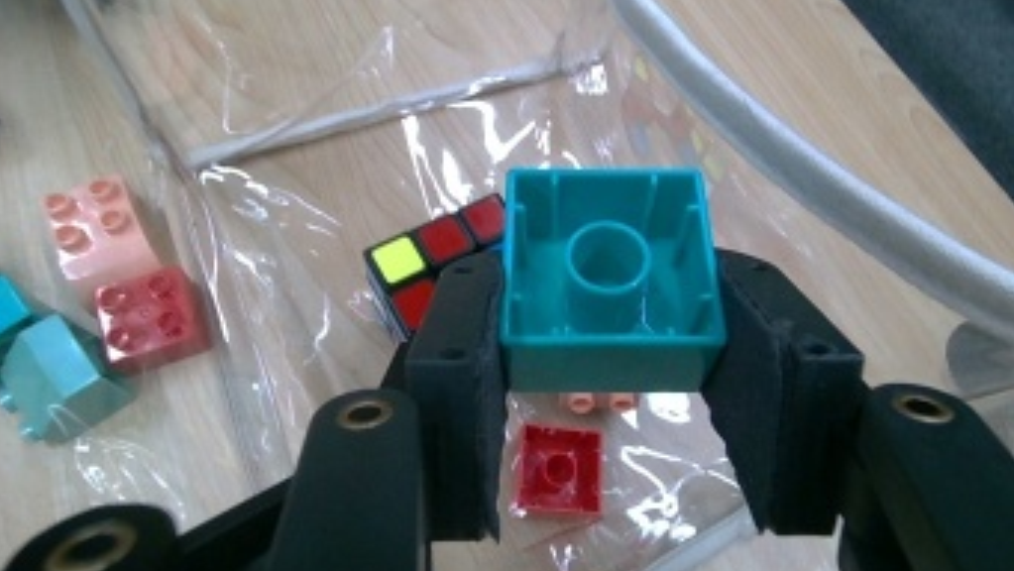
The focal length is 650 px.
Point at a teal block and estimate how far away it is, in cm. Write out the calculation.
Pixel: (63, 394)
Endpoints: (23, 330), (86, 427)
Size in the image = √((86 - 23)² + (427 - 330)²) = 116 px
True size ≈ 4.1 cm
Distance = focal length · true size / size in the image = 650 · 4.1 / 116 = 23.0 cm
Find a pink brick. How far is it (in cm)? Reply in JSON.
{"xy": [96, 227], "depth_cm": 25.6}
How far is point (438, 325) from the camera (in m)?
0.078
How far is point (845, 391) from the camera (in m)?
0.069
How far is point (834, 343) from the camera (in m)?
0.071
